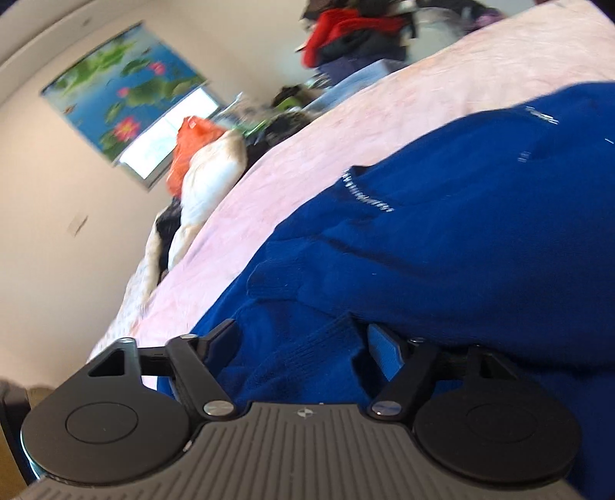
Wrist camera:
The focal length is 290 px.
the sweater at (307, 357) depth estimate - 5.6 in.
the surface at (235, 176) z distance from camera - 32.8 in.
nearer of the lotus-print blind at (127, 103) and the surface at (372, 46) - The surface at (372, 46).
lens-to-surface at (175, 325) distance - 18.4 in.
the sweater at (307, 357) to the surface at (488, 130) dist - 8.8 in.
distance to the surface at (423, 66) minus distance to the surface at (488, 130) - 10.4 in.
